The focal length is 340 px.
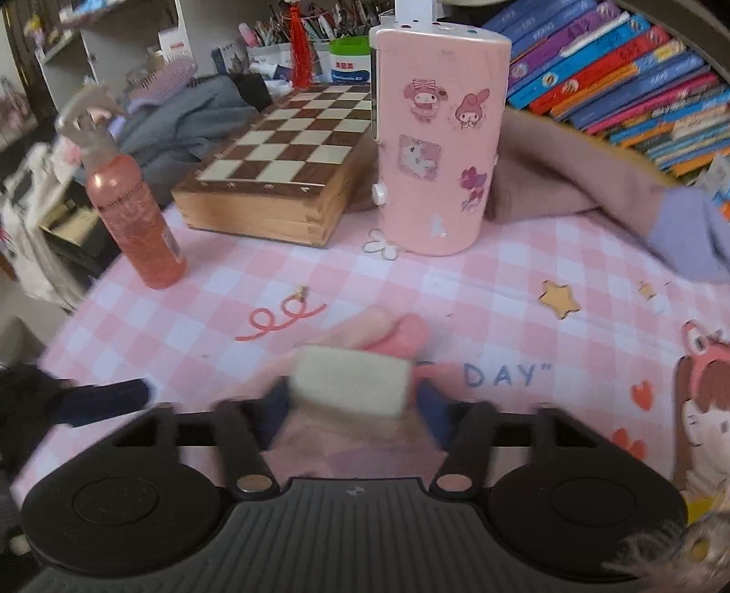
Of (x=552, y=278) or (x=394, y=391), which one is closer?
(x=394, y=391)

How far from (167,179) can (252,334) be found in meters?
0.227

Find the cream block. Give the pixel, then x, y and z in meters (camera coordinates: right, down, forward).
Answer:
[351, 383], at (0.000, 0.032, 0.137)

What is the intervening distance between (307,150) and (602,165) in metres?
0.287

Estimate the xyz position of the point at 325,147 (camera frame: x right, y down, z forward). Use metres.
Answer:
(-0.023, -0.136, 0.273)

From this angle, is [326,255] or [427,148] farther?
[326,255]

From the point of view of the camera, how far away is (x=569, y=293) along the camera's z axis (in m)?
0.227

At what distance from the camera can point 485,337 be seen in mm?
211

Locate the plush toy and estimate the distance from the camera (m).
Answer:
[379, 333], 0.190 m

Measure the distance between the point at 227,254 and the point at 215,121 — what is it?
186 millimetres

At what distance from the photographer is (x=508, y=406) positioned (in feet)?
0.596

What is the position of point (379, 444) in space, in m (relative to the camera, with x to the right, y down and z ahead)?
(0.015, 0.076, 0.175)

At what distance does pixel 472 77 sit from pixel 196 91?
1.188 feet

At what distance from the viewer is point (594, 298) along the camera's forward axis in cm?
22.3

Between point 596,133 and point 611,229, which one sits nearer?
point 611,229

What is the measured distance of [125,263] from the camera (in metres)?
0.278

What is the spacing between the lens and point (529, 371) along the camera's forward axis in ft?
0.634

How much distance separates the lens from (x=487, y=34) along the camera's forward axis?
0.472ft

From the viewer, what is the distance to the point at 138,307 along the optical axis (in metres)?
0.244
